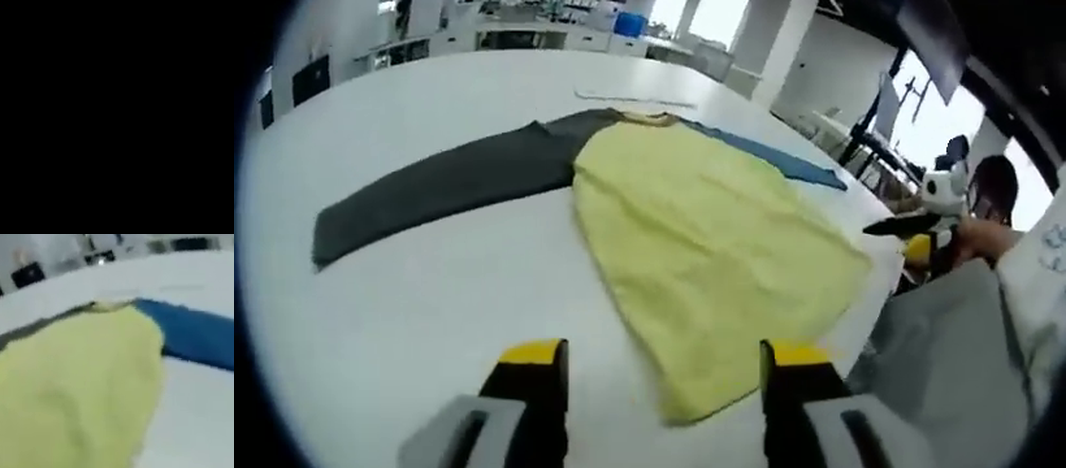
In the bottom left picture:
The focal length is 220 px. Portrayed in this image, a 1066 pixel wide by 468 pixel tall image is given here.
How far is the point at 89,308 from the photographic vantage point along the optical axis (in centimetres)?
49.8

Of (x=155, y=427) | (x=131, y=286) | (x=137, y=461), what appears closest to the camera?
(x=137, y=461)

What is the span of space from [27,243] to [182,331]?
290.5 cm

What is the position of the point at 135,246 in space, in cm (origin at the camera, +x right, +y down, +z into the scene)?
(25.7, -117.7, 230.6)

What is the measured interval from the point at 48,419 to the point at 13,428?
4.6 cm

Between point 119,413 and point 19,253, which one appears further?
point 19,253

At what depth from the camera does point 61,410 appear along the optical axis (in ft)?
0.74

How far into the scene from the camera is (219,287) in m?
0.46

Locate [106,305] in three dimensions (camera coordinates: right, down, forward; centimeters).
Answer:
(-2.0, -10.1, 48.9)

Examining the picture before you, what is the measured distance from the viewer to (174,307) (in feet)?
1.31

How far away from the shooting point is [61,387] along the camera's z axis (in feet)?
0.86

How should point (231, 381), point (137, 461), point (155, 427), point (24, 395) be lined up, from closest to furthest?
1. point (137, 461)
2. point (155, 427)
3. point (231, 381)
4. point (24, 395)

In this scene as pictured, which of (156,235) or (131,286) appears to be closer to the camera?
(131,286)

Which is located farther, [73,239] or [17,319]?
[73,239]

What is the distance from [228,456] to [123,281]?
0.62m

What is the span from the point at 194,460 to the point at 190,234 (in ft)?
8.62

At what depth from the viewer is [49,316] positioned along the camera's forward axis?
1.866 feet

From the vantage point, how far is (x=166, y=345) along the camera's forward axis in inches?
11.50

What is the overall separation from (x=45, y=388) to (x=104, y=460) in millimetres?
144

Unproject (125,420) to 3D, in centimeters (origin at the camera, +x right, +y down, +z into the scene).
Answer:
(0.9, 6.3, 19.5)

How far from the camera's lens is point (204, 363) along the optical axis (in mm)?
248

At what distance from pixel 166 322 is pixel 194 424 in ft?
0.68

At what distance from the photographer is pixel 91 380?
10.22 inches
